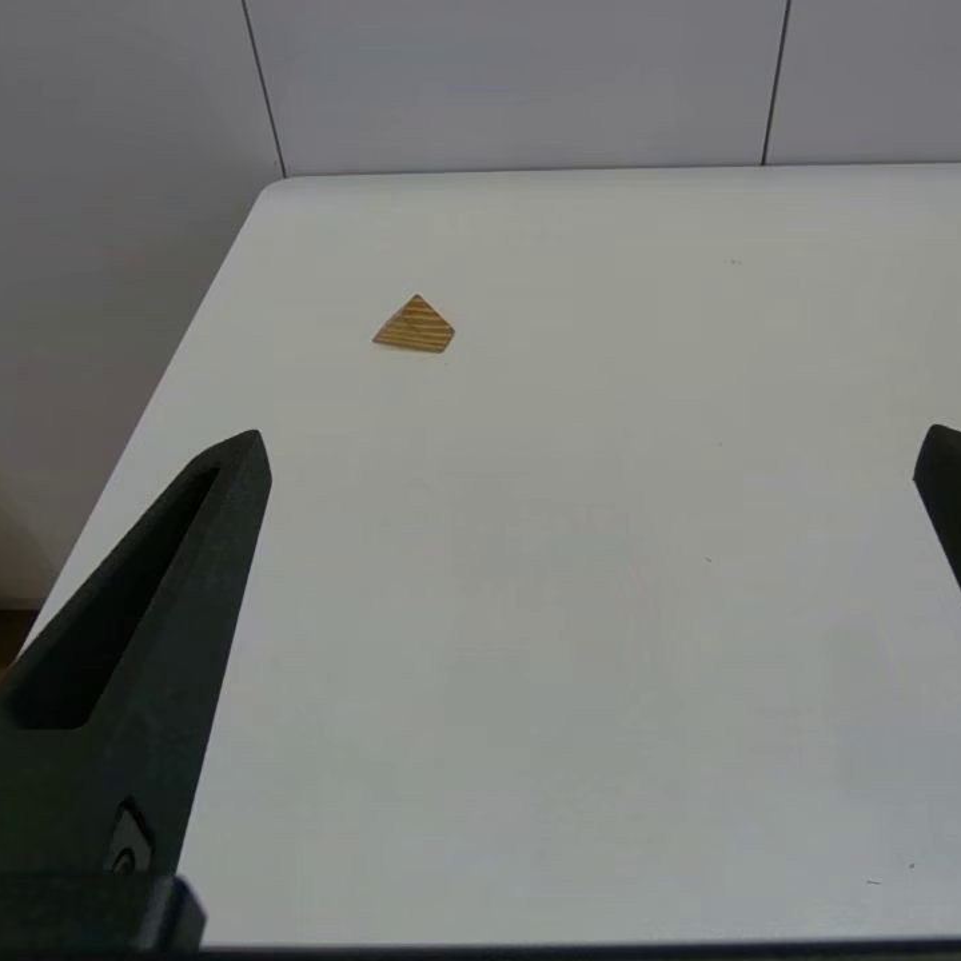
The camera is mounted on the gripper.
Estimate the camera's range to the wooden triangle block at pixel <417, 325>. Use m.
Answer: 0.560
